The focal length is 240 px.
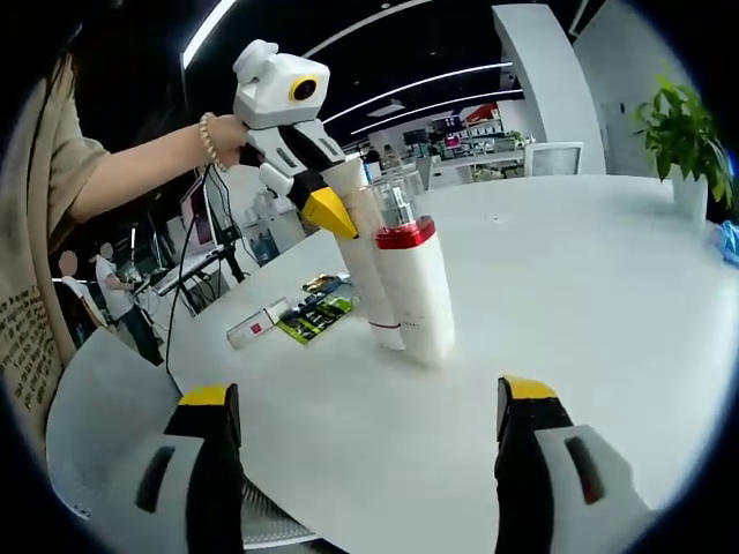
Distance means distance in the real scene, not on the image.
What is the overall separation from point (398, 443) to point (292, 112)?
0.285m

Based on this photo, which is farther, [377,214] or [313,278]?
[313,278]

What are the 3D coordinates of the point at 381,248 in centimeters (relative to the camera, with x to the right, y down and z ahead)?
(1.0, -2.0, 17.4)

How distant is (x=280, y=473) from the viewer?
139 millimetres

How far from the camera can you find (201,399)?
7.4cm

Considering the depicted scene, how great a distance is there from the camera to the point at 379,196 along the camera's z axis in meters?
0.163

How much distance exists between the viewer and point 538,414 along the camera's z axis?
0.191ft

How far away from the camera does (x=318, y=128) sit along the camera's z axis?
0.678ft

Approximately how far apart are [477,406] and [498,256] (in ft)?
0.843

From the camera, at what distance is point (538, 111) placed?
1504mm

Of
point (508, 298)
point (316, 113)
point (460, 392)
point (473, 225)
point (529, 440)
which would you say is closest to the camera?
point (529, 440)

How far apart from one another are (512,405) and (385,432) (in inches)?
4.84

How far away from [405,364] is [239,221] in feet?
15.160

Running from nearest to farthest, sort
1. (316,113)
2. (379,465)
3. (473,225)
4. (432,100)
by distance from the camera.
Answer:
1. (379,465)
2. (316,113)
3. (473,225)
4. (432,100)

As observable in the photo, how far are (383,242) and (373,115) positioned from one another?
233.23 inches

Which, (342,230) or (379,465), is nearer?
(379,465)

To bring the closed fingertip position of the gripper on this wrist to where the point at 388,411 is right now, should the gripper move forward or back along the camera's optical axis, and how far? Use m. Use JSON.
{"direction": "forward", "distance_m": 0.050}

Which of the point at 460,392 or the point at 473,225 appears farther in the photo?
the point at 473,225

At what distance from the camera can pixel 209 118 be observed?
0.171m

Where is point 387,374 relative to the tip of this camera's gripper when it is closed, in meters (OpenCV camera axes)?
(0.008, 0.037, 0.089)

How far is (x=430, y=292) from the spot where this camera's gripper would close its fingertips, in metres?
0.072

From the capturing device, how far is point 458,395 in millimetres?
168

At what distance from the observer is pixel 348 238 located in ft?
0.666

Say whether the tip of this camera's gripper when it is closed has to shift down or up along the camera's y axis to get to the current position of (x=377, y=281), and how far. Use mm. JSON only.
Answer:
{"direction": "up", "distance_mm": 52}

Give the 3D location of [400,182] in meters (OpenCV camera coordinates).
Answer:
(0.022, -0.063, 0.152)

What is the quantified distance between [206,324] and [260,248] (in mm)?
3879

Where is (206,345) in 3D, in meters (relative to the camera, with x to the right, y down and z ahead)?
(-0.315, 0.135, 0.386)
